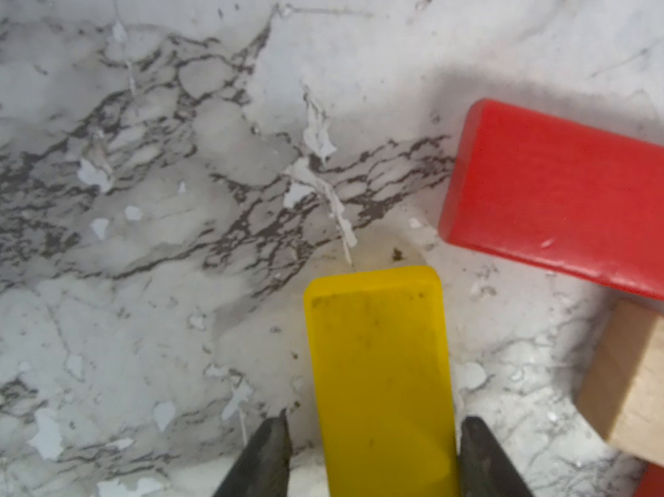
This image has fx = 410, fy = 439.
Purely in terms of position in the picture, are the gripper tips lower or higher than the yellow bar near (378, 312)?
lower
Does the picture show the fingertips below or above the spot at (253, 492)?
above
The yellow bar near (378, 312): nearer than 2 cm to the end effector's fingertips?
no
